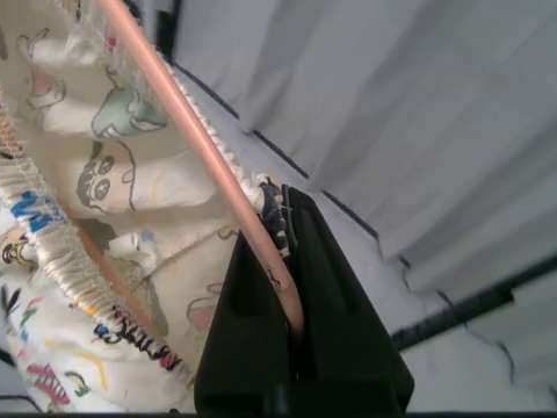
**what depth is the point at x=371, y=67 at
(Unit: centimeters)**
118.9cm

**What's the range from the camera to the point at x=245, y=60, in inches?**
57.9in

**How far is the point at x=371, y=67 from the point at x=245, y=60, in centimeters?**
52.2cm

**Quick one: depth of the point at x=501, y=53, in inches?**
38.4in

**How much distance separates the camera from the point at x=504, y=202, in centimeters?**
114.8cm

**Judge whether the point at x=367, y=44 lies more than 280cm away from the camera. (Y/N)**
N

